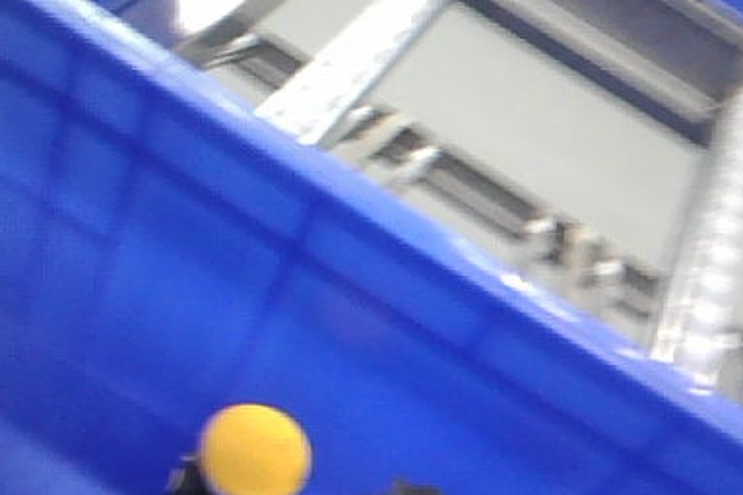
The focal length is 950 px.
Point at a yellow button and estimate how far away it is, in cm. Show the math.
Position in the image: (253, 447)
Opposite edges: (200, 456), (311, 456)
Size in pixels = 311 - 200 = 111 px
Real size ≈ 3.8 cm
Depth = focal length · real size / size in pixels = 950 · 3.8 / 111 = 32.5 cm
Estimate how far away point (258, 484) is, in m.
0.32
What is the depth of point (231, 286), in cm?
33.8
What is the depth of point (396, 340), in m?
0.32
